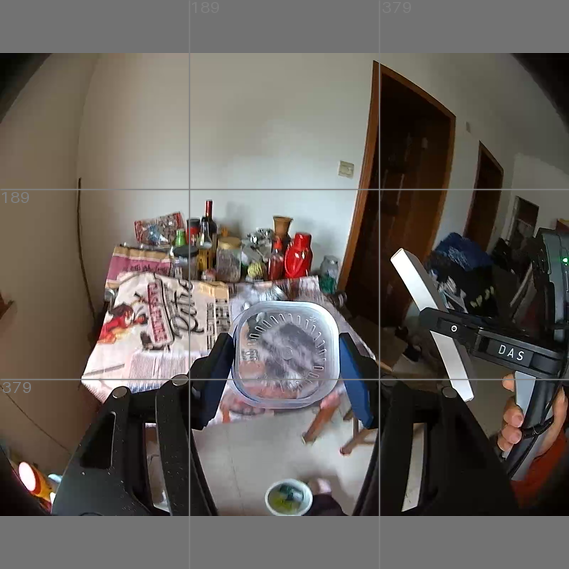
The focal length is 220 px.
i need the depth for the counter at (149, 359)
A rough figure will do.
17 inches
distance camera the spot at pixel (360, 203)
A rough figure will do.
45 inches
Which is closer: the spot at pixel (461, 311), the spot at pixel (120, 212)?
The spot at pixel (120, 212)
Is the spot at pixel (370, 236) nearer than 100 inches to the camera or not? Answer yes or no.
Yes
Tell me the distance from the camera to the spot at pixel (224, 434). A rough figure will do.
35 inches
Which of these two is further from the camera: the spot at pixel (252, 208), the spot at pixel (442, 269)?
The spot at pixel (442, 269)
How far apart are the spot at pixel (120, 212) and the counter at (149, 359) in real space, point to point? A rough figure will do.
31 inches
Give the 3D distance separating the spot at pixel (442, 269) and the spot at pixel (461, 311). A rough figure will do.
15 inches
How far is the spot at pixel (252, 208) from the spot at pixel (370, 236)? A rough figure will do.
56 inches
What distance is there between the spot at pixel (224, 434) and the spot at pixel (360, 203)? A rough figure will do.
57 inches
